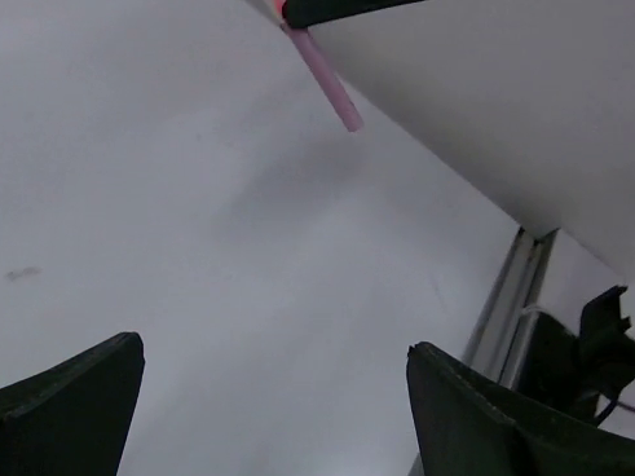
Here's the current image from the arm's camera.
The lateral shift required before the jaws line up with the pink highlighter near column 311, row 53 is 1.5 cm to the right.
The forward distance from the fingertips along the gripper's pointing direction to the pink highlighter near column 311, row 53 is 21.4 cm.
